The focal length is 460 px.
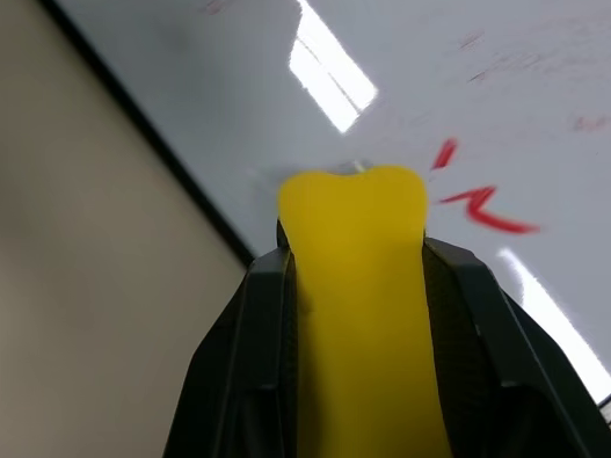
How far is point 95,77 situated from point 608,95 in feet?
0.457

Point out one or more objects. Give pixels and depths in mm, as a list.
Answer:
- eraser [361,325]: 89 mm

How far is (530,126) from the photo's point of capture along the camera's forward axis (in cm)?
12.0

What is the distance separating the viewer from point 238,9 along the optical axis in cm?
12.6

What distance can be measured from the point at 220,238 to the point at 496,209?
7.3 centimetres

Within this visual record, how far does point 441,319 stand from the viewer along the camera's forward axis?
0.082 meters

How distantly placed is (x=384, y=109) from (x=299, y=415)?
3.17 inches

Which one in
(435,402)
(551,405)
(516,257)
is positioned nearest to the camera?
(551,405)

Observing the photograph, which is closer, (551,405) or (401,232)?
(551,405)

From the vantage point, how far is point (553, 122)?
12.0cm

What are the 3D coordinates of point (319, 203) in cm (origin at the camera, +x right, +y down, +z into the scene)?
(0.3, -0.5, 9.8)

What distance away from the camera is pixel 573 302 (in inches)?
4.48

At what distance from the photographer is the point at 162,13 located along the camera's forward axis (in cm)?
12.6

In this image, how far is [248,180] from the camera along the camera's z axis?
12.2 centimetres

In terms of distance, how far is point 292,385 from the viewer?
0.075 meters

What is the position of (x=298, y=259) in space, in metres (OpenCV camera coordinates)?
(-0.001, 0.006, 0.094)

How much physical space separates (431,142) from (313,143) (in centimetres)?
3.2
